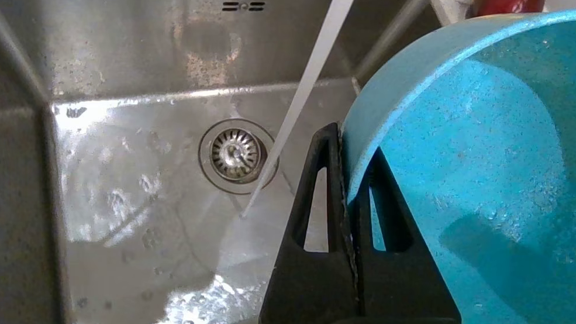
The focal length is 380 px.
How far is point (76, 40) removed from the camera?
0.403 meters

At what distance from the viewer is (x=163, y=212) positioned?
51.3 centimetres

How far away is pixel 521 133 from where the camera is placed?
6.91 inches

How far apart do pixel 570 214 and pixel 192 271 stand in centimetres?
42.7

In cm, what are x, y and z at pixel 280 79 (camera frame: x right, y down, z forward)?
(-1.1, -12.6, 58.4)

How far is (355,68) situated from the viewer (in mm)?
617

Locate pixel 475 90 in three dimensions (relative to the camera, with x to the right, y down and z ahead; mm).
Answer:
(82, -31, 162)

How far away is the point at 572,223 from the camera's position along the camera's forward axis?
0.564 ft

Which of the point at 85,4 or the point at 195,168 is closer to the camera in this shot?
the point at 85,4

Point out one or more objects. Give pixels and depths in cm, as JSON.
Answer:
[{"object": "bowl", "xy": [513, 172], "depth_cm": 18.3}, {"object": "drain strainer", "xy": [235, 152], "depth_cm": 56.7}]

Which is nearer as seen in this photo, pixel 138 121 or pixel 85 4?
pixel 85 4

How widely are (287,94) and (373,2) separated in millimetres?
200

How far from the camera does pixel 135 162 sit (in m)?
0.519

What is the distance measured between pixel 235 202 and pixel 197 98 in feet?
0.535

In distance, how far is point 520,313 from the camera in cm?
16.9

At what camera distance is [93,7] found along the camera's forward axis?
367 mm

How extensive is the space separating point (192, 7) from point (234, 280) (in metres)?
0.335
